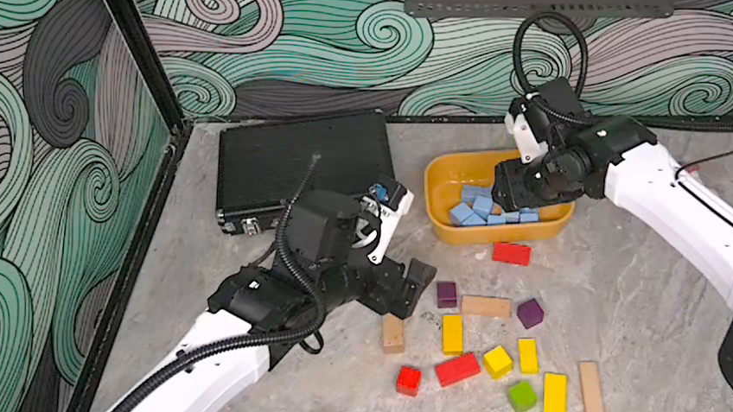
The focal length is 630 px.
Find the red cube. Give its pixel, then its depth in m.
(407, 378), 0.891 m
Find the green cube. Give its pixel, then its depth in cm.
(523, 396), 87.3 cm
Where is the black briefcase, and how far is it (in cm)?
(326, 155), 110.9 cm
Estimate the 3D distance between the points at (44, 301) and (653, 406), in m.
0.87
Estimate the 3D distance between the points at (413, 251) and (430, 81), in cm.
34.6
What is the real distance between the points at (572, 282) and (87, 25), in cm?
86.8
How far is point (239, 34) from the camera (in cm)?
113.2
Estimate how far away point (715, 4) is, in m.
1.08
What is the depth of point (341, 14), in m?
1.10
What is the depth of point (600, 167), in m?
0.63
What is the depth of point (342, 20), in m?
1.11
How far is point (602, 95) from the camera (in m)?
1.24
